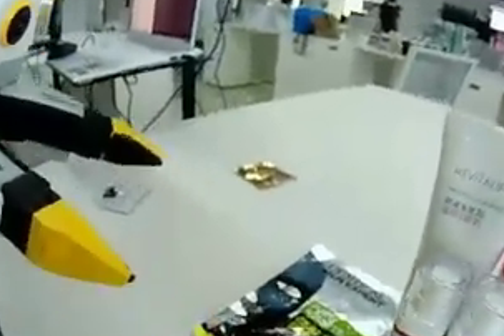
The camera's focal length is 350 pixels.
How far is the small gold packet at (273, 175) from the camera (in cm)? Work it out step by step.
Physical size ~ 7.7 cm
Opposite edges: (238, 175), (293, 175)
Size in the image = 293 - 238 = 55 px
Distance from the camera = focal length * physical size / size in the image = 350 * 7.7 / 55 = 49.0 cm
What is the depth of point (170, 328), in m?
0.249
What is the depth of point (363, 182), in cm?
50.5
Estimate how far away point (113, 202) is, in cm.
38.9
